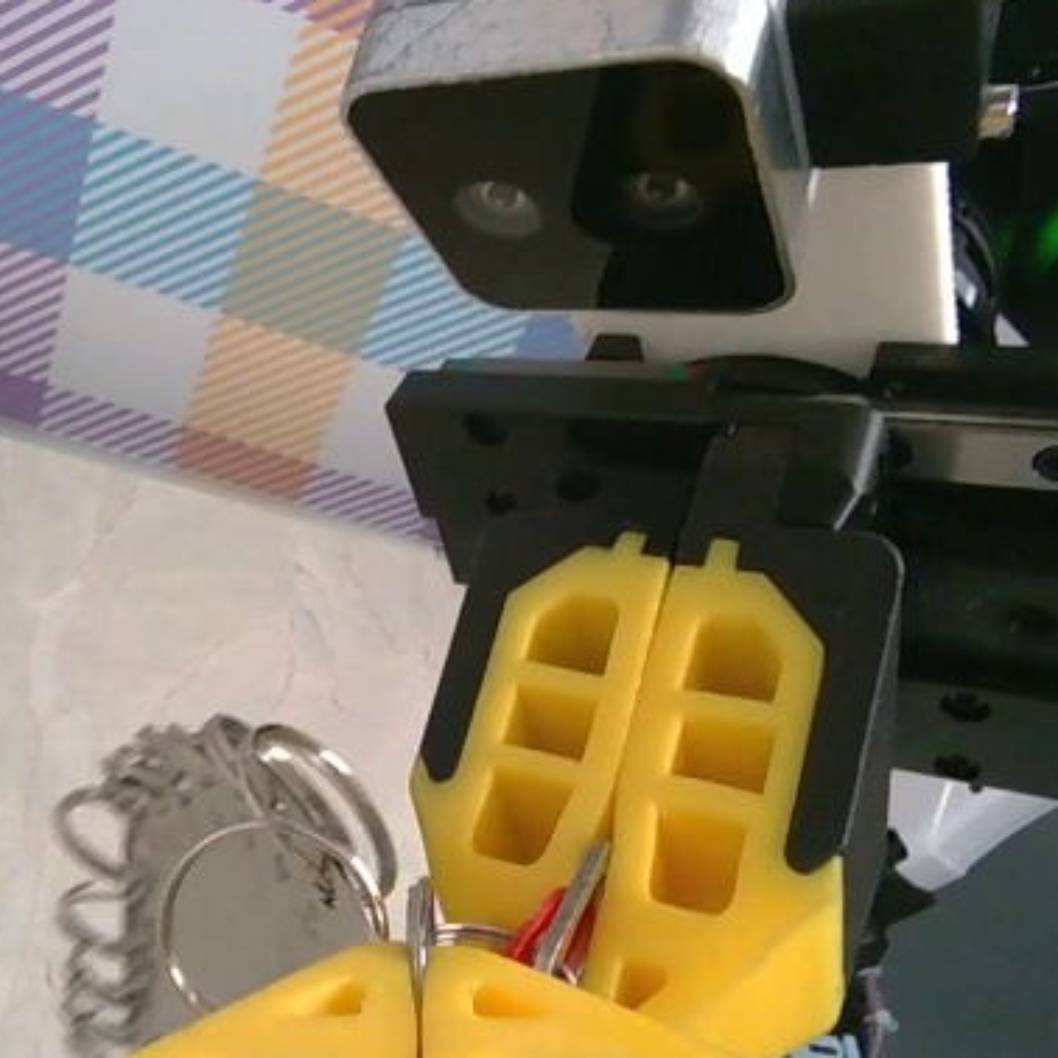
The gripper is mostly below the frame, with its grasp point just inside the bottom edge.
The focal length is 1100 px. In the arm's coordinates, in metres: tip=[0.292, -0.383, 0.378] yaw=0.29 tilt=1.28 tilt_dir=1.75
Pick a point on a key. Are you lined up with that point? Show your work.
Key: pixel (572, 916)
Going straight down, the gripper lands: below the image
Error right in the image ~ 0.021 m
Error up in the image ~ 0.018 m
Image right, in the arm's axes = (cos(yaw), sin(yaw)) = (cos(0.29), sin(0.29)) = (0.958, 0.286)
Image up, in the arm's axes = (-sin(yaw), cos(yaw)) = (-0.286, 0.958)
Move = error right * image right + error up * image up = 0.021 * (0.958, 0.286) + 0.018 * (-0.286, 0.958) = (0.015, 0.023) m
New position = tip + move = (0.292, -0.383) + (0.015, 0.023) = (0.307, -0.360) m
Distance to move = sqrt(0.015**2 + 0.023**2) = 0.027 m
Lined up (within 0.02 m)? 0.027 >= 0.02, so no
